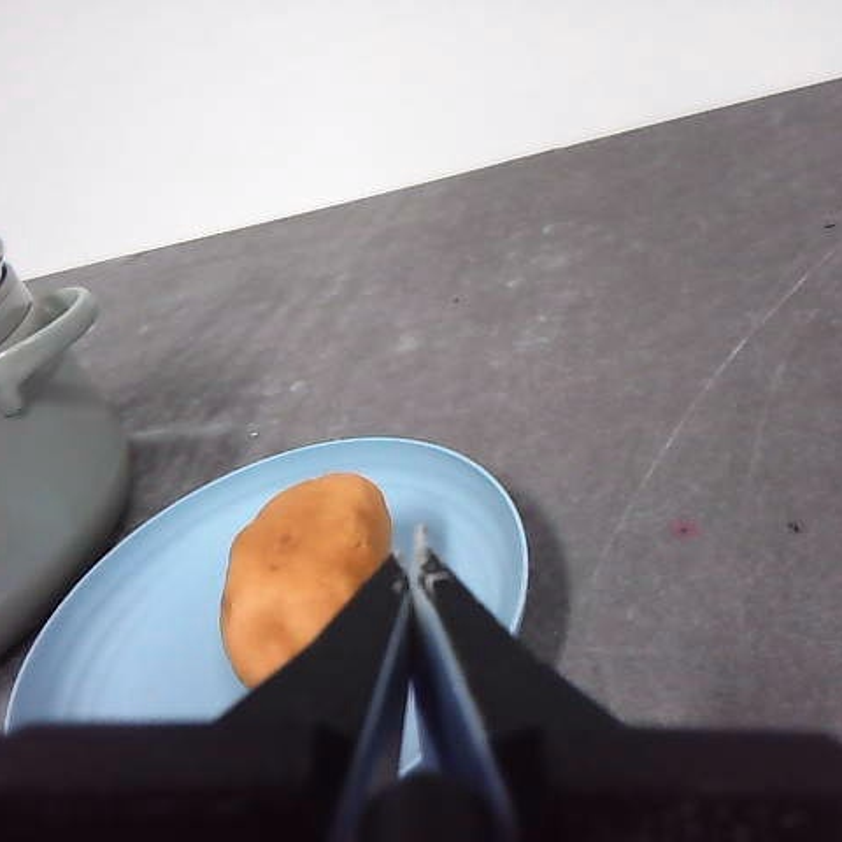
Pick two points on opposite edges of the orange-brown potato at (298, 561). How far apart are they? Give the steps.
Real size: about 7.7 cm
Edge pixels: (225, 641), (371, 484)
Apparent size = sqrt((371 - 225)^2 + (641 - 484)^2) = 214 px
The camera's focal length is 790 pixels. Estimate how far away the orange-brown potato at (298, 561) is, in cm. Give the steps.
Distance from the camera = focal length * real size / apparent size = 790 * 7.7 / 214 = 28.4 cm
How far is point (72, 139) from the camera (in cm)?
84.6
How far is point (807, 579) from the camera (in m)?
0.261
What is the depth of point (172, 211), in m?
0.870
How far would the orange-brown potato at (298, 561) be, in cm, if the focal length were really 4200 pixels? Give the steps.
Distance from the camera = focal length * real size / apparent size = 4200 * 7.7 / 214 = 151.1 cm
